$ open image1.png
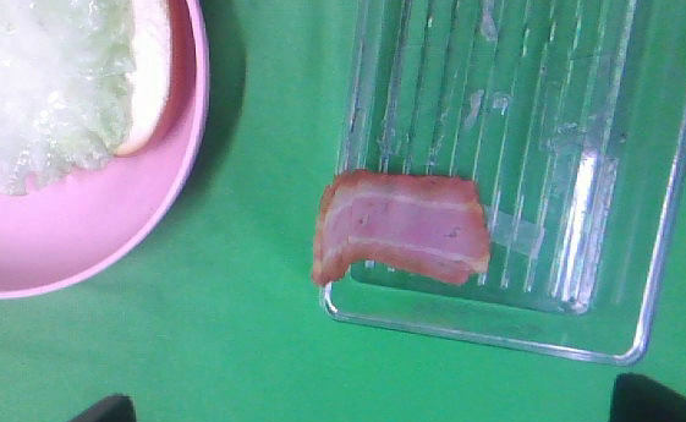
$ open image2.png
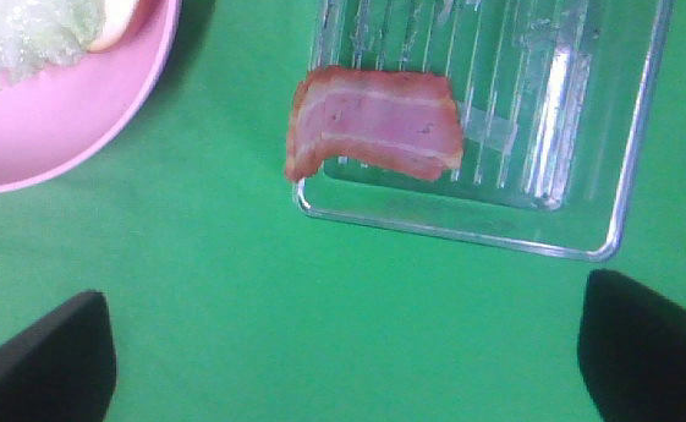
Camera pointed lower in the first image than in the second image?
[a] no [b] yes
a
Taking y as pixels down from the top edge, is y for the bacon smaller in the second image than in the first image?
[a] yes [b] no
a
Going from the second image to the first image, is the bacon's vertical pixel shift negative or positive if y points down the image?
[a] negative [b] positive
b
